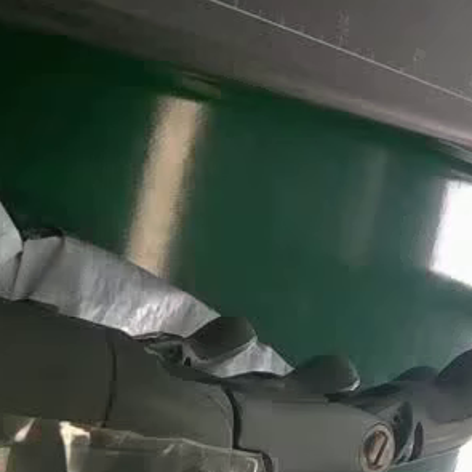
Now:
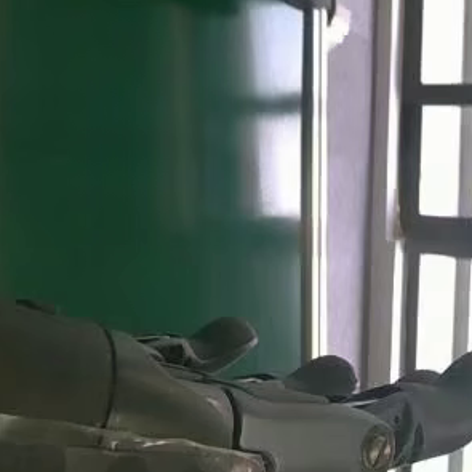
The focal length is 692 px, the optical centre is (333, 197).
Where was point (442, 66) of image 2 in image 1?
out of view
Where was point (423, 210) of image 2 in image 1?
out of view
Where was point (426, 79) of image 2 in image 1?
out of view
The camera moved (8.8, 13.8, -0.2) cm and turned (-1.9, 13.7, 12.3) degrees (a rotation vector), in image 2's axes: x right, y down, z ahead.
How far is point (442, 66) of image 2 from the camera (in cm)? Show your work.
In image 1: out of view, so can't triangulate
Depth ≈ 247.3 cm
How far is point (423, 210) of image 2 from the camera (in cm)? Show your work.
In image 1: out of view, so can't triangulate
Depth ≈ 250.0 cm
